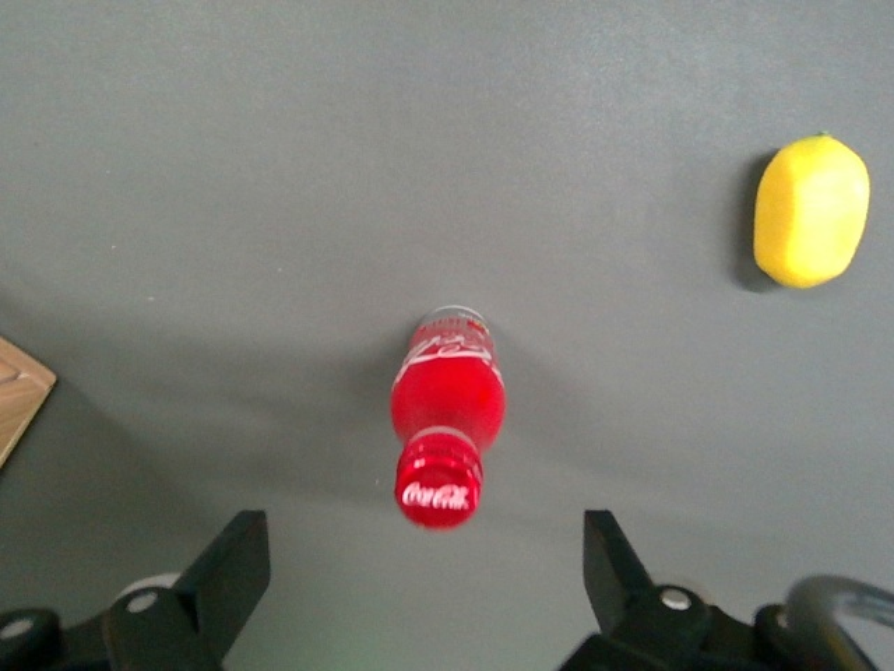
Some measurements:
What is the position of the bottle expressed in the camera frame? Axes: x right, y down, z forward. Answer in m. [-0.002, 0.024, 0.208]
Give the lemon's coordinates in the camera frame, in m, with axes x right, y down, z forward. [0.188, -0.068, 0.280]
